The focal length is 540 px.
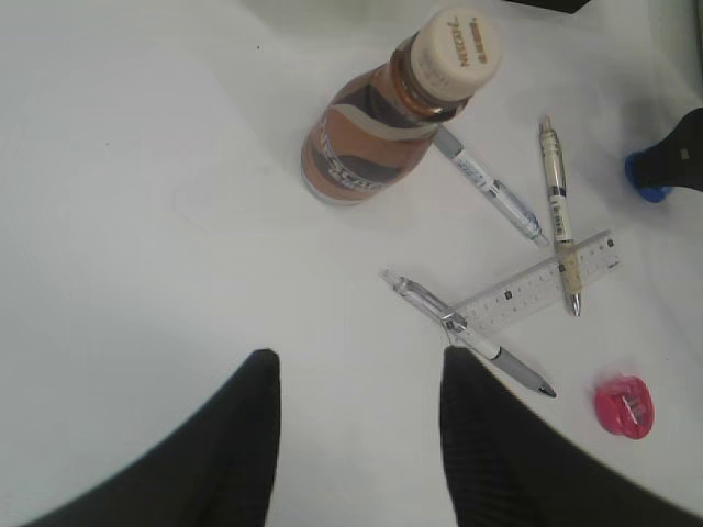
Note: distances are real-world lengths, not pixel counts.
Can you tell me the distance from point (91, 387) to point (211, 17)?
9.15 inches

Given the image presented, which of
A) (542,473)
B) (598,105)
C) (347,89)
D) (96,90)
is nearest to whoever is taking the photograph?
(542,473)

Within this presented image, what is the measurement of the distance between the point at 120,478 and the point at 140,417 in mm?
250

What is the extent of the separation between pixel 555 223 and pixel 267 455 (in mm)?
347

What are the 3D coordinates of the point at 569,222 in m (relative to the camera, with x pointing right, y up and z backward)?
(0.161, 0.017, -0.404)

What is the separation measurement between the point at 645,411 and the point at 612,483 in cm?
37.5

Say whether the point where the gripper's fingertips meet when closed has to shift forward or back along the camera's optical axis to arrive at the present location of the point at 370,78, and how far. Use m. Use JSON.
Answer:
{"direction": "forward", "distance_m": 0.129}

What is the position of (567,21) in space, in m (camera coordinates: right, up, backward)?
(0.173, 0.181, -0.440)

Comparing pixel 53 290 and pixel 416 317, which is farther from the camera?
pixel 416 317

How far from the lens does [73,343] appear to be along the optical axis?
293mm

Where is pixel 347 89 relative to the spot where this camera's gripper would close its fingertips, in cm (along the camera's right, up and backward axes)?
(-0.5, 10.9, -14.8)

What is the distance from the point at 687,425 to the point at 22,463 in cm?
45.0

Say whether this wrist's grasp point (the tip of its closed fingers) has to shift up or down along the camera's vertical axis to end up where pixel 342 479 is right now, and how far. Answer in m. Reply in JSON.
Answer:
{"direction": "down", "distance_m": 0.110}

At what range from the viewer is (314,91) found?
14.18 inches

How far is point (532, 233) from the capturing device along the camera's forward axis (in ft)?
1.290

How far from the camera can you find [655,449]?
16.05 inches

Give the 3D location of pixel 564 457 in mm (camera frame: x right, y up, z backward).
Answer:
(30, -30, -77)

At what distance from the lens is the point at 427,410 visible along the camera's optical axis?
1.160 feet

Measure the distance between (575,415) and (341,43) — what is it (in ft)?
1.015

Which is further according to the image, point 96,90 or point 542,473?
point 96,90

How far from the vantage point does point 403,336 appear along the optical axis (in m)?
0.356

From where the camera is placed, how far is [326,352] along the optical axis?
33.7 cm

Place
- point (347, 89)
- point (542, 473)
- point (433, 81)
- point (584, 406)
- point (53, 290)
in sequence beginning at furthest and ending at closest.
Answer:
point (584, 406), point (53, 290), point (347, 89), point (433, 81), point (542, 473)

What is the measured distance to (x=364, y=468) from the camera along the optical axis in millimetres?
335

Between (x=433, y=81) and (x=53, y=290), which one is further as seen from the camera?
(x=53, y=290)

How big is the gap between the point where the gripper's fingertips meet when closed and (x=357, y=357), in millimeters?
226

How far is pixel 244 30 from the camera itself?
351 mm
